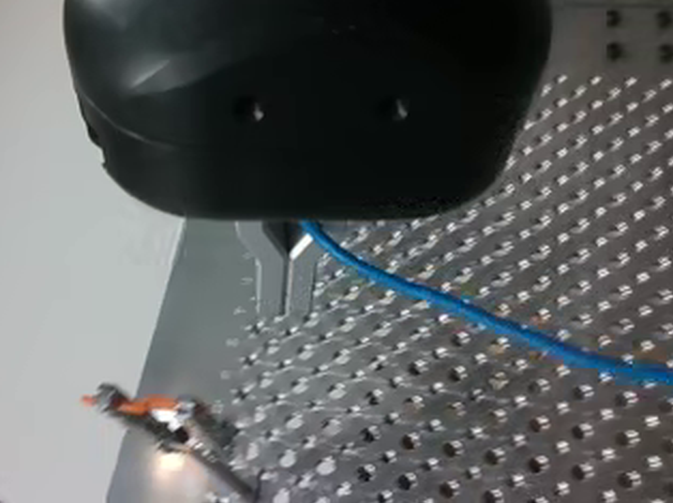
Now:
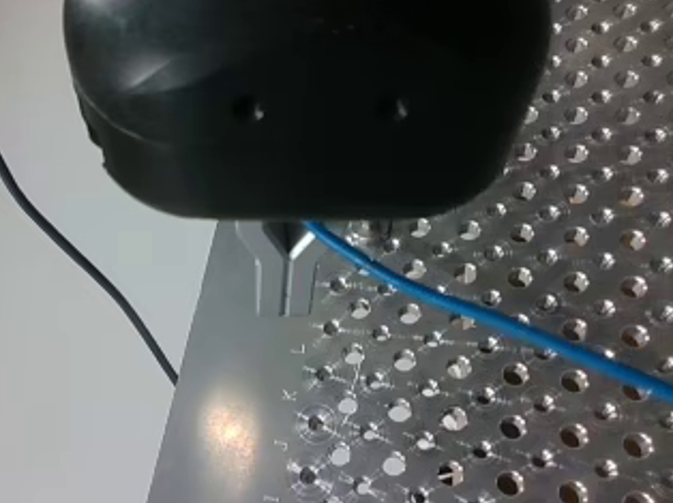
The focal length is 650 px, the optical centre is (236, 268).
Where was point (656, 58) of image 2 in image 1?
[480, 358]
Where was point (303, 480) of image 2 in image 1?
out of view
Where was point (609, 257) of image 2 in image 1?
out of view
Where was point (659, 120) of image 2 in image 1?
[475, 420]
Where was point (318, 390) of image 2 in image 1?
out of view
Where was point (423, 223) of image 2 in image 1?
[281, 496]
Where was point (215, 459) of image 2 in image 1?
out of view
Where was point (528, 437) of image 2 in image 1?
out of view
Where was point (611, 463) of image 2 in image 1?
out of view
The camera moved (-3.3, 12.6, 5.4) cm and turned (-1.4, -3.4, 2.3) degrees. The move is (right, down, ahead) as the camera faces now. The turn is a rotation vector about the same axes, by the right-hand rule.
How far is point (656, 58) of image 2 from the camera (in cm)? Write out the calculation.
Same point in image 1: (480, 358)
Lens distortion: small
With the camera's turn undone = (480, 358) rotated by (1.4, 3.4, -2.3) degrees = (527, 333)
Shift in y = 333 - 58 = 275 px
Pixels from centre = 333 - 268 = 65 px
Depth = (focal length * move down - pixels from centre * move ahead) / shift = (650 * 12.6 - 65 * 5.4) / 275 = (8190 - 351) / 275 = 7839 / 275 = 28.5 cm
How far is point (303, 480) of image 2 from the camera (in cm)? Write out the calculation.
Same point in image 1: out of view, so can't triangulate
Depth by eye ~ 24.9 cm
